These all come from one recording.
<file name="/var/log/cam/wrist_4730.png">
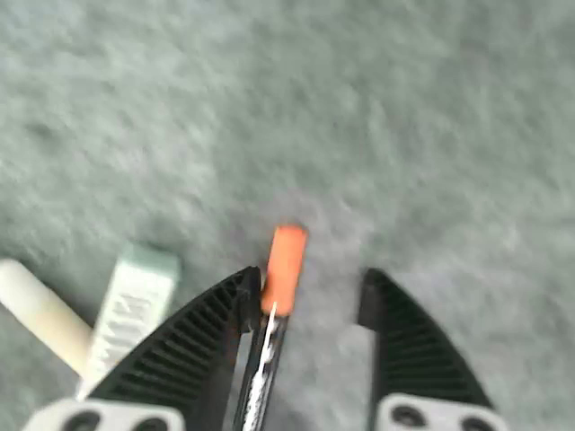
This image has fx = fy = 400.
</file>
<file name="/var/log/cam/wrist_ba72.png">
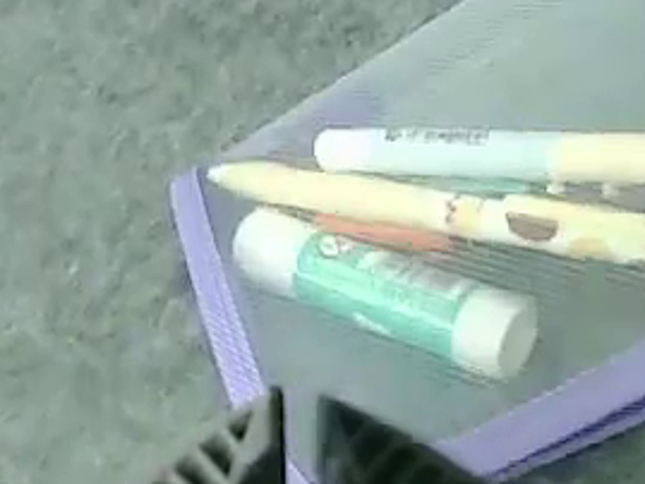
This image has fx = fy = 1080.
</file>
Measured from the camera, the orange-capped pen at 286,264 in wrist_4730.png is 11.9 cm away.
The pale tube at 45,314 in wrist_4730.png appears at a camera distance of 12.4 cm.
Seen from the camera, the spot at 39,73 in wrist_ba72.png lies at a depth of 40.3 cm.
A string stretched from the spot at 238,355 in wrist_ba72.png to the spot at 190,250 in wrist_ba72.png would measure 4.3 cm.
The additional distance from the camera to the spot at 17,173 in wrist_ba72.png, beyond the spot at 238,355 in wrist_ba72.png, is 9.6 cm.
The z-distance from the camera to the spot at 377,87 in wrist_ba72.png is 32.5 cm.
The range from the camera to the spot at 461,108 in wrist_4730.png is 10.5 cm.
